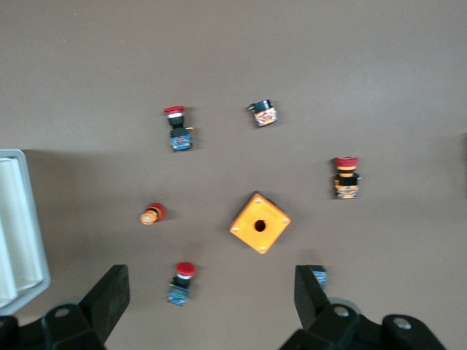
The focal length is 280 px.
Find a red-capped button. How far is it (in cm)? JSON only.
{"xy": [185, 269], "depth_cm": 54.8}
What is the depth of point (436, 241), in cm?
54.3
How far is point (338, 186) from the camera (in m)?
0.511
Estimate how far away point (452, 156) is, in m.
0.518
